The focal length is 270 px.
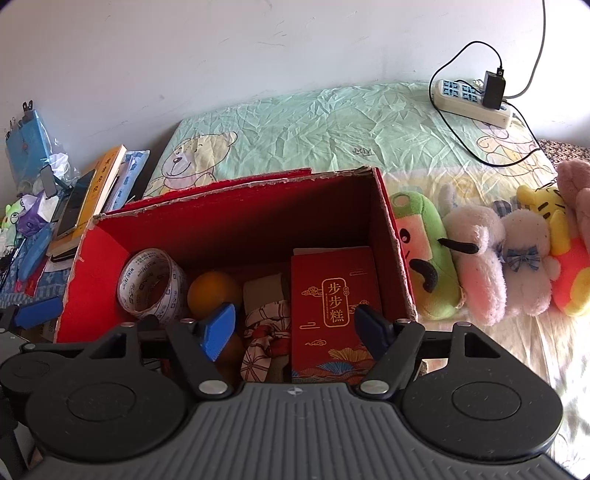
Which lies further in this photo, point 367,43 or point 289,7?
point 367,43

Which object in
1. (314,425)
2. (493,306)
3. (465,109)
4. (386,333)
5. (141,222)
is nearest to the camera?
(314,425)

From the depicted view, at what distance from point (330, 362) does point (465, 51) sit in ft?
2.133

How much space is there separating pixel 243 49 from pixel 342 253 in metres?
0.462

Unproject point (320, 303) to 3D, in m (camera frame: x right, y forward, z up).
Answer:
(0.020, 0.233, -0.055)

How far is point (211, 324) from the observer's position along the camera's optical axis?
3.97 inches

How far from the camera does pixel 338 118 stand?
45.6 centimetres

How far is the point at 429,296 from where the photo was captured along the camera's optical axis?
0.215m

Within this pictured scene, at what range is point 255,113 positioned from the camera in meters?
0.514

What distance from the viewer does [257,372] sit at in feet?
0.644

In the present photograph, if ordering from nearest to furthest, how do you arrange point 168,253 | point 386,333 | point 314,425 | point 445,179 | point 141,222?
1. point 314,425
2. point 386,333
3. point 141,222
4. point 168,253
5. point 445,179

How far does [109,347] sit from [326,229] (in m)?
0.213

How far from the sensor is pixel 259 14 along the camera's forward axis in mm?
386

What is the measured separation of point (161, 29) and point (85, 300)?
519 millimetres

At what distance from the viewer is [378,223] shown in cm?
20.5

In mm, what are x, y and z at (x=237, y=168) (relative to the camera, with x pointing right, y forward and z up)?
(-96, 422, 114)

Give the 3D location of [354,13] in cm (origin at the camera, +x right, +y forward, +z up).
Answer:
(10.9, 38.2, 43.1)

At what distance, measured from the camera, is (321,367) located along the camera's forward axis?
201 mm

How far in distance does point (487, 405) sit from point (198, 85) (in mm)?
649

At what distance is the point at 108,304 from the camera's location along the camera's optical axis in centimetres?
24.1

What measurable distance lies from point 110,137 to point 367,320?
0.771m

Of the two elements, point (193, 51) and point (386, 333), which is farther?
point (193, 51)

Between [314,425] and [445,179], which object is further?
[445,179]
